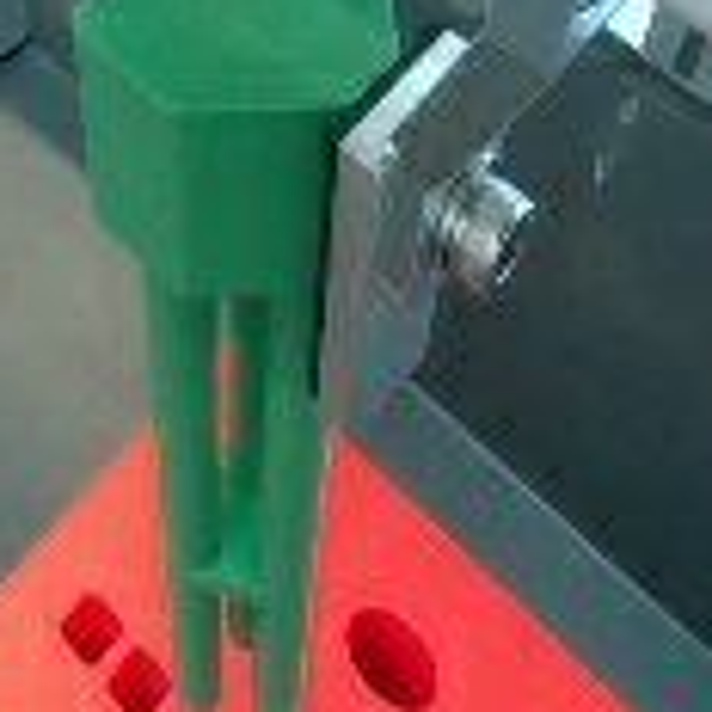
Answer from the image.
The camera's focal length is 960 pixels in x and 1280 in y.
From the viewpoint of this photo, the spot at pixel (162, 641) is 34.1cm away.
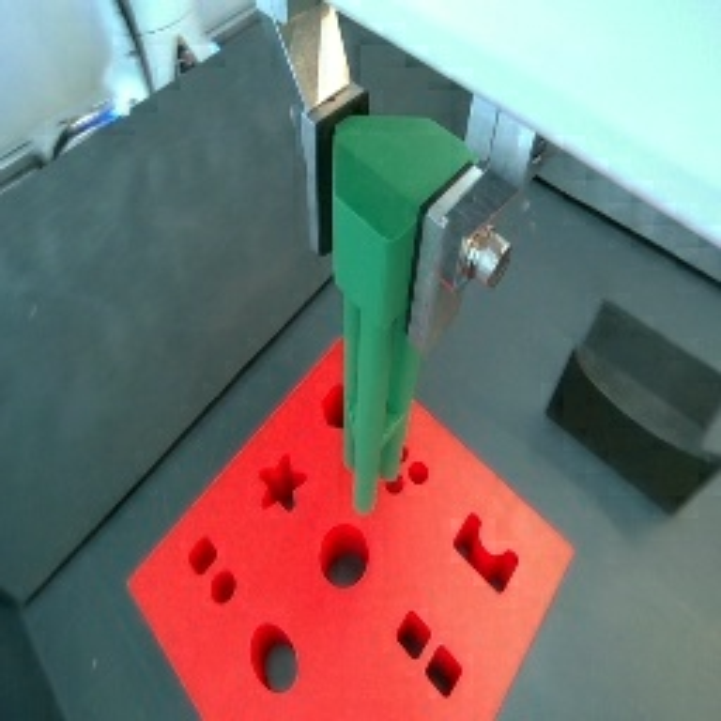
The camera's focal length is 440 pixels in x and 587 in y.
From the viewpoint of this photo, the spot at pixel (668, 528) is 36.7cm away.
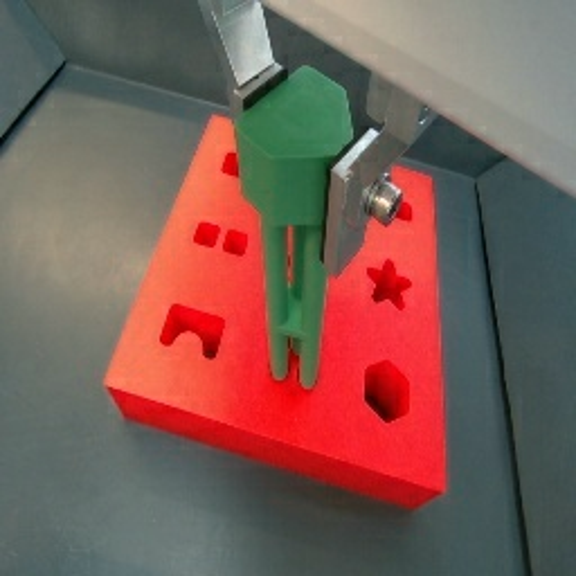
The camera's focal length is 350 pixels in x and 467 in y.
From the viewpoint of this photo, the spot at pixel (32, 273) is 31.4cm away.
